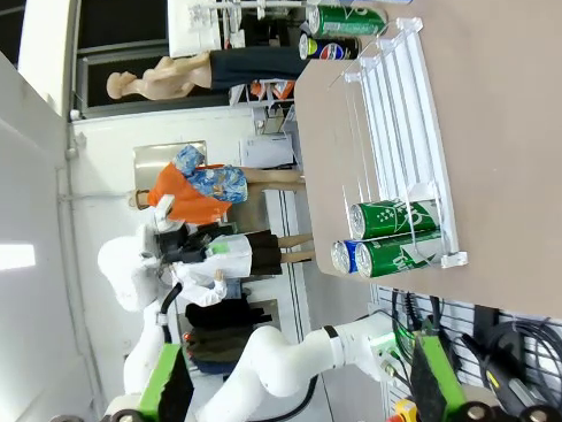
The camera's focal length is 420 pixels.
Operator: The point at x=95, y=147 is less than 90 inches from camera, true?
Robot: Nope
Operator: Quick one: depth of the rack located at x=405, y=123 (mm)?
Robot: The rack located at x=405, y=123 has a depth from the camera of 663 millimetres.
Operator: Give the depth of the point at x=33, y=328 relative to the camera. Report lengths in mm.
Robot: The point at x=33, y=328 has a depth from the camera of 2846 millimetres.
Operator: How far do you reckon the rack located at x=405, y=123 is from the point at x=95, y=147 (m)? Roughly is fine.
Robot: The vector from the rack located at x=405, y=123 to the point at x=95, y=147 has a length of 4.35 metres.
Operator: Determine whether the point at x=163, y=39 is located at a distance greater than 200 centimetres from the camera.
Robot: Yep
